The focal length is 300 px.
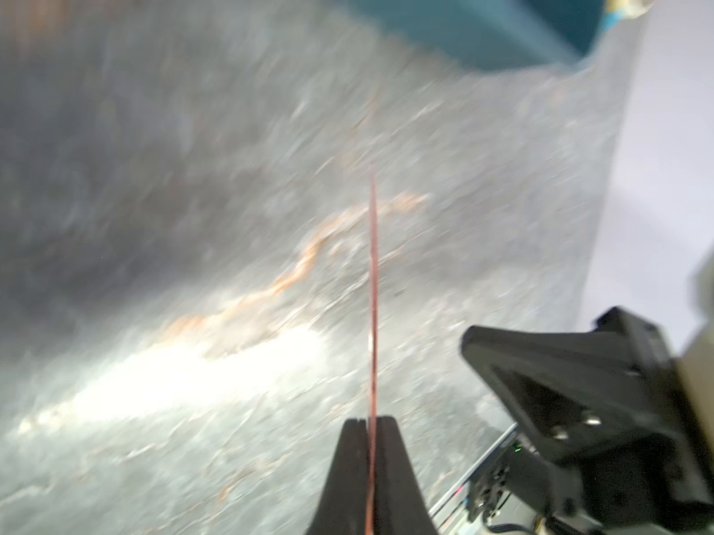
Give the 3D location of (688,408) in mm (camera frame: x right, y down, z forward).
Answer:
(139, 55, 125)

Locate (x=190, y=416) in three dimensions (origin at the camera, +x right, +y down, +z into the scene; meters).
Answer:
(-0.072, 0.061, 0.133)

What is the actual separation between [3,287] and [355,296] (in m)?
0.138

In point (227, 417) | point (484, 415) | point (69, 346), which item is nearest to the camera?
point (69, 346)

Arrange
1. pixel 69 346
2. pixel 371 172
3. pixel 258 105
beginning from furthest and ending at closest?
pixel 371 172
pixel 258 105
pixel 69 346

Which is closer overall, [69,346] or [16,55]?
[16,55]

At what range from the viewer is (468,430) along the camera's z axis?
13.18 inches

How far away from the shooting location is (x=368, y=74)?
15.3 cm

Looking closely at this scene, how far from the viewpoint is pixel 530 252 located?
1.125ft

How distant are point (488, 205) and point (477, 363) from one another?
14.8 centimetres

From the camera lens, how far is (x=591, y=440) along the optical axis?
14.1 cm

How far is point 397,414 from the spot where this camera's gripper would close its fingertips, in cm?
15.5

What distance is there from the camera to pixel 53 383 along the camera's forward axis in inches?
3.99

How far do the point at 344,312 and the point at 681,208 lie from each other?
589 millimetres

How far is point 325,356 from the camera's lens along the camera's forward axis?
17.6 centimetres

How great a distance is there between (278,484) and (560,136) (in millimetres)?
400

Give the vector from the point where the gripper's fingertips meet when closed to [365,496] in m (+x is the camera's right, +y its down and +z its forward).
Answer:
(0.001, -0.004, -0.031)

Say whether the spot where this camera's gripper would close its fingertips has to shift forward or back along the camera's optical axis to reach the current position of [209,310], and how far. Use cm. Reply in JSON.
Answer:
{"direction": "forward", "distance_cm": 3.2}

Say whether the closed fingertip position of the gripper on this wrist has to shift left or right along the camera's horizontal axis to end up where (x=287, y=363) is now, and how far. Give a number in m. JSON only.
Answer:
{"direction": "left", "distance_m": 0.038}

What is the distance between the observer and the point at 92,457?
11.3 centimetres

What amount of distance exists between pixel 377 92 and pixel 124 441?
187mm

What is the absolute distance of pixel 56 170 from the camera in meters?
0.091

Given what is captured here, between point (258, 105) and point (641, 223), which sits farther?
point (641, 223)

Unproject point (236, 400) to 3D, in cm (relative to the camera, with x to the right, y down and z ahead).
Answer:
(-5.8, 6.0, 14.6)

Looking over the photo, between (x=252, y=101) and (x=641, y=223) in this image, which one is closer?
(x=252, y=101)

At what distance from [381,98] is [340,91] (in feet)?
0.090

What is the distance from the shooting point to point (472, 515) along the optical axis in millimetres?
389
